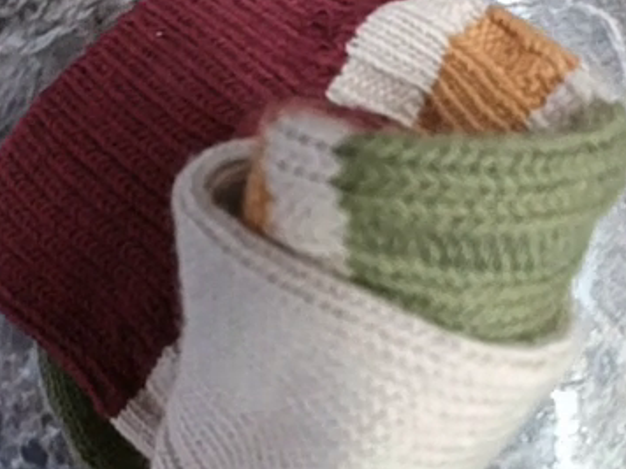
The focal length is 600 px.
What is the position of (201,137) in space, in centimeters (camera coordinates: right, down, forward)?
(-1.4, -1.3, 7.7)

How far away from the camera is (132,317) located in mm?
83

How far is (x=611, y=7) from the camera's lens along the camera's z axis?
0.294ft

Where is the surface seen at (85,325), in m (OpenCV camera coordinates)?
(-0.033, 0.013, 0.084)

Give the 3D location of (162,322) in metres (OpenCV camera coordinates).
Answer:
(-0.021, 0.012, 0.083)

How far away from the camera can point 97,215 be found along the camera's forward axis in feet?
0.27

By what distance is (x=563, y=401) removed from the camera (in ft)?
0.31

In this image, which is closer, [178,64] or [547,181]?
[547,181]

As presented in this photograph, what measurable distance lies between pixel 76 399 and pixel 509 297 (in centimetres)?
7.2

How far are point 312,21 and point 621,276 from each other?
0.213 ft

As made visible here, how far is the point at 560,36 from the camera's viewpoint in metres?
0.09

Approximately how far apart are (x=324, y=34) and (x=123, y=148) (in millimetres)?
31

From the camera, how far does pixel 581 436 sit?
95 mm

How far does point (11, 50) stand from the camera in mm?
96

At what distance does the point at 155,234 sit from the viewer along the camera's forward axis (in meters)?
0.08

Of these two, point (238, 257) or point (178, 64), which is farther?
point (178, 64)

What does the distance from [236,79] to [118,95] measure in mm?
16

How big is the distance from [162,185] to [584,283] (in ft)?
0.23

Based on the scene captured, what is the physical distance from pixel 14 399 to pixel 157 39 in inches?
2.82

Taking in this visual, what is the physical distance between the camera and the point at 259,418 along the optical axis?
50 mm

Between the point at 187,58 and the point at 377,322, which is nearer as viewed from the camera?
the point at 377,322
